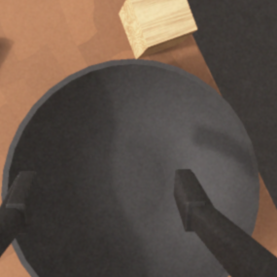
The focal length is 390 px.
Question: Less than 11 centimetres between the lens and the bowl at [124, 189]? (Y/N)
Answer: N.

Question: Check if pixel [174, 56] is closer to camera than the cube at [156, 19]. (Y/N)
Answer: N.

Question: what is distance of pixel [246, 99] to the camera
Answer: Close to 112 centimetres.

Question: Compared to pixel [162, 200], how much farther from the lens is pixel [231, 59]?
Answer: About 87 centimetres further away.

